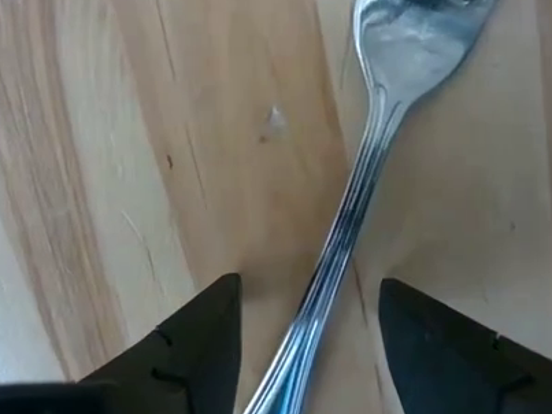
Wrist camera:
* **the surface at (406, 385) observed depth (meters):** 0.089
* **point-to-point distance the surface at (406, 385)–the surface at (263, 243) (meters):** 0.045
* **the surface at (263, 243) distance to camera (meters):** 0.108
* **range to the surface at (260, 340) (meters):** 0.115
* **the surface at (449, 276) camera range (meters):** 0.108
